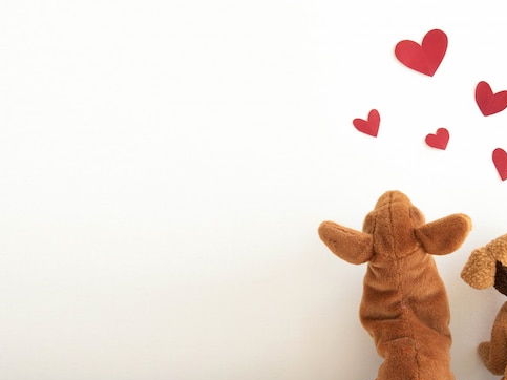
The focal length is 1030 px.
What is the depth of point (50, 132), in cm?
96.8
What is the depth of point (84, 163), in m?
0.97
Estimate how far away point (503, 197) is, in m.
0.95
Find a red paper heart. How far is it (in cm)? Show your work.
Pixel: (423, 53)
Edge pixels: (399, 60), (446, 44)
Apparent span = √((446 − 399)² + (60 − 44)²) = 50 px
True span ≈ 4.5 cm
Depth = focal length × true span ÷ apparent span = 1030 × 4.5 ÷ 50 = 92.7 cm
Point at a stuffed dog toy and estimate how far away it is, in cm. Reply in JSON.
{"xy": [405, 311], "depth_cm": 89.1}
